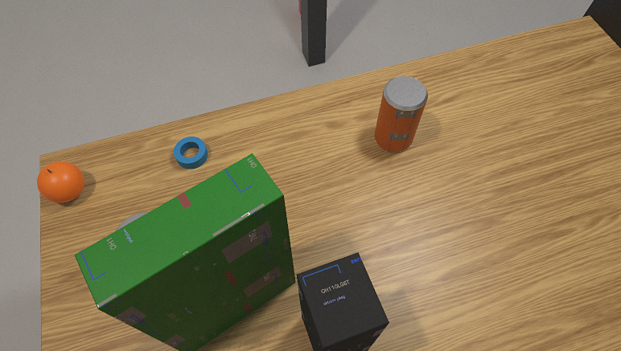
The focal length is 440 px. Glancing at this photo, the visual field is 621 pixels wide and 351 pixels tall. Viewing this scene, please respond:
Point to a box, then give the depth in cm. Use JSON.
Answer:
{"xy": [196, 259], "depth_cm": 37.6}

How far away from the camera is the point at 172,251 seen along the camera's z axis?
14.19 inches

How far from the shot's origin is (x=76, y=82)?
6.093ft

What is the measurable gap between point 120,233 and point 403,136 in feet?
1.52

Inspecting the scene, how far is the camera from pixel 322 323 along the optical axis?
16.00 inches

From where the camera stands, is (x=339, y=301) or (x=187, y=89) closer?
(x=339, y=301)

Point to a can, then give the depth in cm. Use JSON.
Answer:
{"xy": [400, 113], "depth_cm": 64.5}

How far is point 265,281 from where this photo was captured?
54.3 cm

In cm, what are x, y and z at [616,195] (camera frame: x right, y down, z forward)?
(48.4, 3.2, 69.7)

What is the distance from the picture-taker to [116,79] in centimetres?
186.2

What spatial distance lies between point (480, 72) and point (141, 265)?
2.328 ft

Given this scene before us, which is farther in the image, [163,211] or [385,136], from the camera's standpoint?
[385,136]

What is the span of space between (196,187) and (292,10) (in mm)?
1852

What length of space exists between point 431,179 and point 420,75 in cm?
22.3

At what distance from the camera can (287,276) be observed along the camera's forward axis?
0.58 metres

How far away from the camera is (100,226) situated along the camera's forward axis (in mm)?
678

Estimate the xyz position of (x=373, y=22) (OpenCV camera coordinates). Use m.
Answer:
(0.293, -0.713, 2.019)

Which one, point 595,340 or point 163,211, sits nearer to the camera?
point 163,211

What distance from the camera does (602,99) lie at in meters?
0.79
